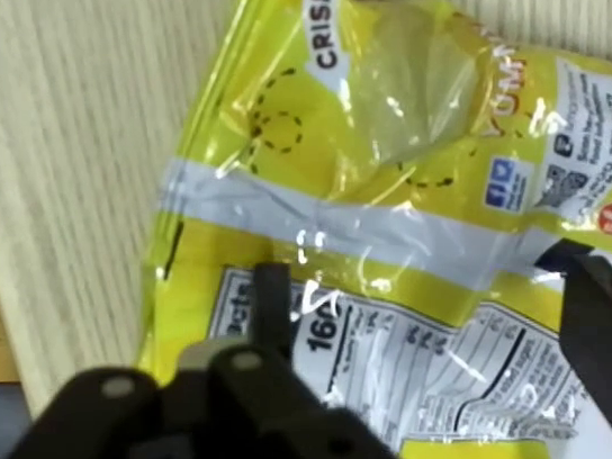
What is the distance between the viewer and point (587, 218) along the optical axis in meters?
0.176

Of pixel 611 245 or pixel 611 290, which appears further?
pixel 611 245

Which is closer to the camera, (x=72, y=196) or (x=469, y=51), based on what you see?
(x=469, y=51)

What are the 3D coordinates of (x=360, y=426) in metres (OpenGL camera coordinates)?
(0.006, -0.024, -0.099)

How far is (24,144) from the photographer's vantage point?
0.196 m

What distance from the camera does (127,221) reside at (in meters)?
0.207

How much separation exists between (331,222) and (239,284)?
0.023 metres

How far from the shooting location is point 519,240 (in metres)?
0.173

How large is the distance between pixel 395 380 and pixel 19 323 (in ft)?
0.336

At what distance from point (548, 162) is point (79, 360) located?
5.23 inches

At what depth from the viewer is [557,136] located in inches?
6.52

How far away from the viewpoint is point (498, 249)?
0.561 ft

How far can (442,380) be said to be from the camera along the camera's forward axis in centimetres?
18.5

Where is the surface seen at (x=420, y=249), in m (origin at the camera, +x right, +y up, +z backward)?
(0.024, -0.004, -0.174)

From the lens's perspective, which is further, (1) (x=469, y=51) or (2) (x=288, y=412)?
(1) (x=469, y=51)

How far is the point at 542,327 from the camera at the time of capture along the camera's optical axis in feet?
0.611

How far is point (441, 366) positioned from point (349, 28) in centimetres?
7.7

